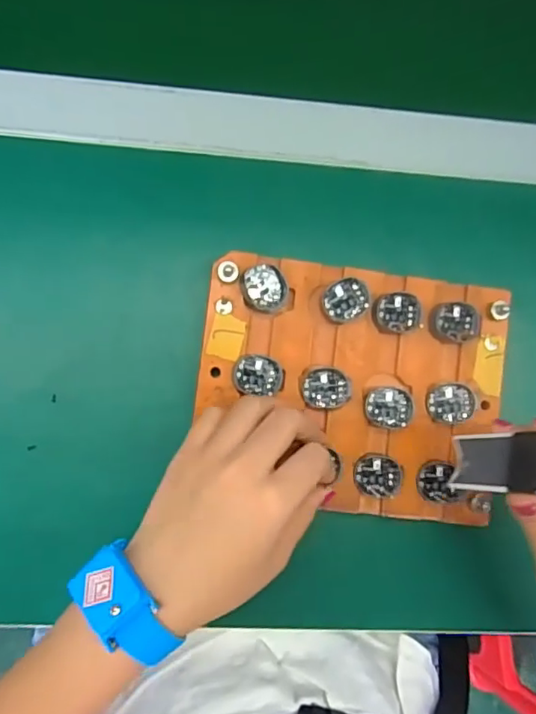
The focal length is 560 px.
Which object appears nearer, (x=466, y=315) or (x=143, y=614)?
(x=143, y=614)

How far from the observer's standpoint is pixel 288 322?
1.130 ft

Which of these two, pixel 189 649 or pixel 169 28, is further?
pixel 169 28

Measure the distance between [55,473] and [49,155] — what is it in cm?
19.9

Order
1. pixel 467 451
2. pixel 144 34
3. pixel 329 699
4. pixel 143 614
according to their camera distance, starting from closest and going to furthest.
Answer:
pixel 143 614 → pixel 467 451 → pixel 329 699 → pixel 144 34

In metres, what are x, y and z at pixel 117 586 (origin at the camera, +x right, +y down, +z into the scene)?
(-0.067, 0.103, 0.250)

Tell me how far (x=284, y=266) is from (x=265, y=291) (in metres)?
0.022

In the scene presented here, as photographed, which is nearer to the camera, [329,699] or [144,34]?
[329,699]

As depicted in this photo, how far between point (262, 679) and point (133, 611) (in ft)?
0.445

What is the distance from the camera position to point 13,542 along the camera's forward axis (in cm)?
33.5

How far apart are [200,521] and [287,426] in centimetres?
6.5

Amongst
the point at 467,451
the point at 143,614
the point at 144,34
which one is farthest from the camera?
the point at 144,34

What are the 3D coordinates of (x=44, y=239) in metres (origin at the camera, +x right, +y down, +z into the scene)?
(-0.140, -0.074, 0.349)

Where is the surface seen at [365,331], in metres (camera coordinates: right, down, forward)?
(0.061, -0.016, 0.347)

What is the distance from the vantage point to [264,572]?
280 millimetres

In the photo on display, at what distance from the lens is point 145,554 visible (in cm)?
26.9

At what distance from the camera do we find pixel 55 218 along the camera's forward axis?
0.351 meters

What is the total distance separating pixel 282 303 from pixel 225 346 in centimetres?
4.4

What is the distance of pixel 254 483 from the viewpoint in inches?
10.35

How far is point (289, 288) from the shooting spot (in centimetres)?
34.4

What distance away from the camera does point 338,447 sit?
0.341 meters

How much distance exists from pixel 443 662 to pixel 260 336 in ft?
0.941

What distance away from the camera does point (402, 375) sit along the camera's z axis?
34.9cm
